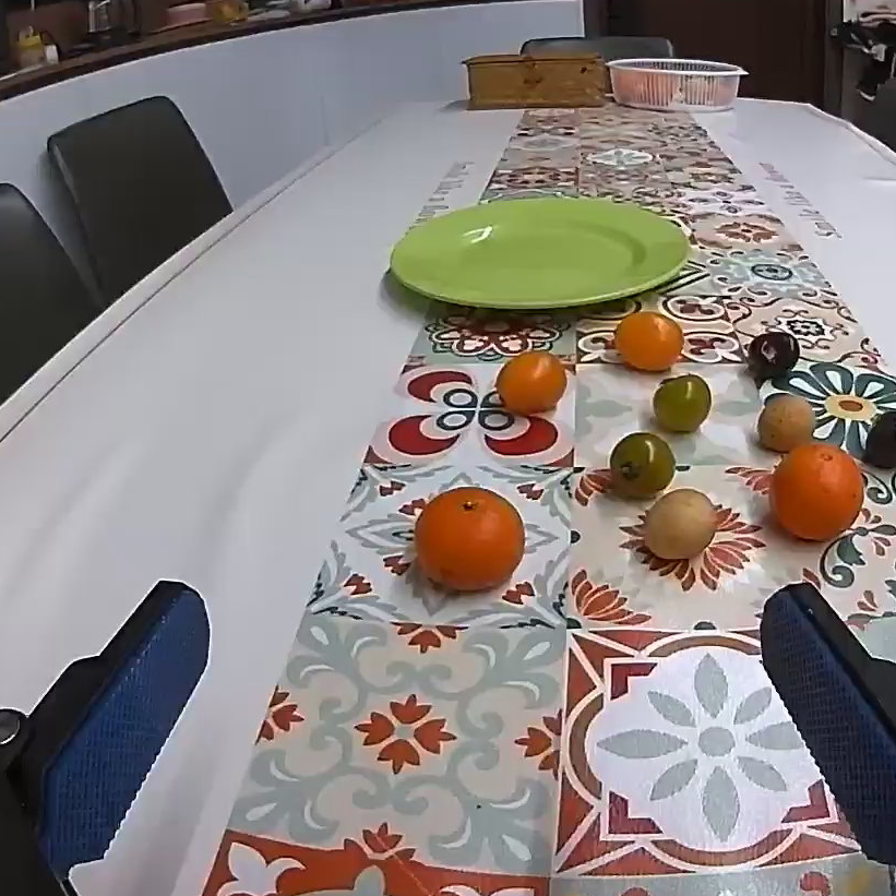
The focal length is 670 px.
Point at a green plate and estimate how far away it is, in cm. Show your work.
Location: (520, 253)
Endpoints: (390, 262), (688, 244)
Size in pixels = sqrt((688 - 390)^2 + (262 - 244)^2) = 299 px
True size ≈ 21.8 cm
Distance = focal length * true size / size in pixels = 670 * 21.8 / 299 = 48.8 cm
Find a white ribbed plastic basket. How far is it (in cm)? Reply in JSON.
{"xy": [707, 85], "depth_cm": 107.1}
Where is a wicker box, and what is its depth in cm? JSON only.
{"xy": [501, 81], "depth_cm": 114.3}
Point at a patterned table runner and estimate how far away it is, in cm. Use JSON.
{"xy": [544, 825], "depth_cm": 16.5}
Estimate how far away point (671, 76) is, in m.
1.06
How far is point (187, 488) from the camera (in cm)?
31.0
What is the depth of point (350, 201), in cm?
70.9
